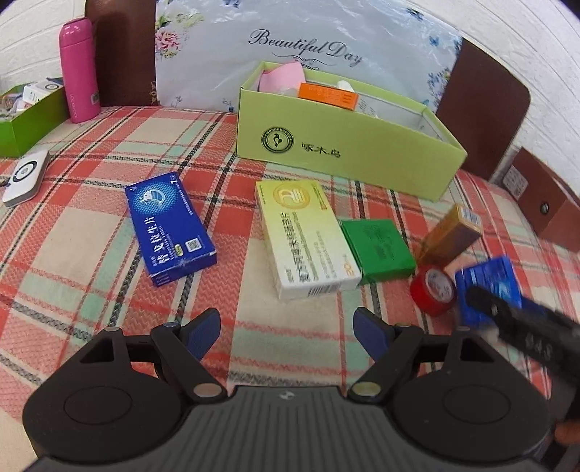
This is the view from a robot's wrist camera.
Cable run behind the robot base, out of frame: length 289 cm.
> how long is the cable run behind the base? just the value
289 cm
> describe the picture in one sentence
A black gripper faces a red checked cloth with several small boxes on it, an open green container behind them, and a patterned white panel and dark brown shapes at the back.
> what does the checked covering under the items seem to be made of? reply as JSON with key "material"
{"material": "fabric"}
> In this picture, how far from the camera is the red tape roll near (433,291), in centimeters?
21.1 centimeters
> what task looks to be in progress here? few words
Probably picking up small boxes
